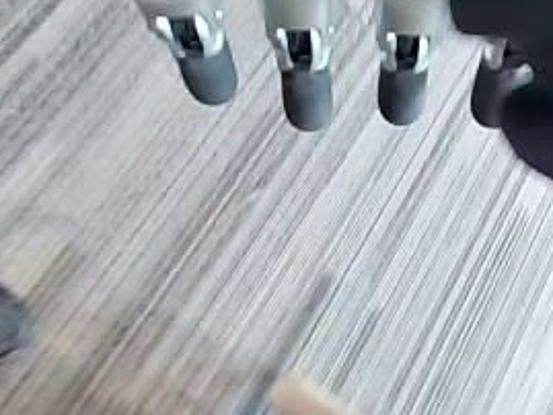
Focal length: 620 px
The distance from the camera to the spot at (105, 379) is 21.0 inches.
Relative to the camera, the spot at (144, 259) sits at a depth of 21.8 inches.
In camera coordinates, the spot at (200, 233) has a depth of 22.6 inches.
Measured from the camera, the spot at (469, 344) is 26.1 inches away.
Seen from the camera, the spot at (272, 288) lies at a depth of 23.3 inches.
